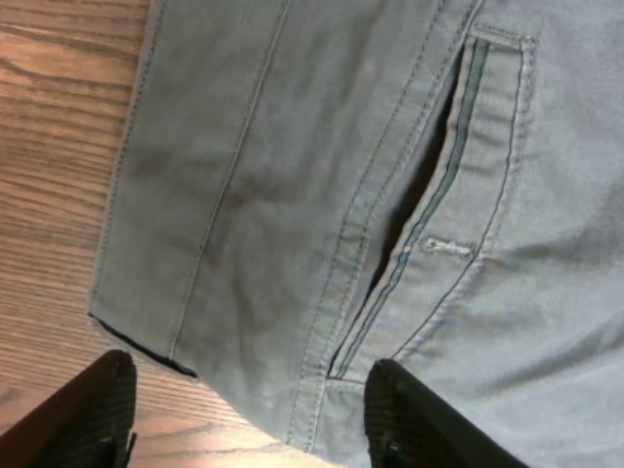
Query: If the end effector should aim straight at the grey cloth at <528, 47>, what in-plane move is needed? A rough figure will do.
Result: right by 0.09 metres, then up by 0.05 metres
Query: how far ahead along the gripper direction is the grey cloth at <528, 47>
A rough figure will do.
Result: around 0.09 metres
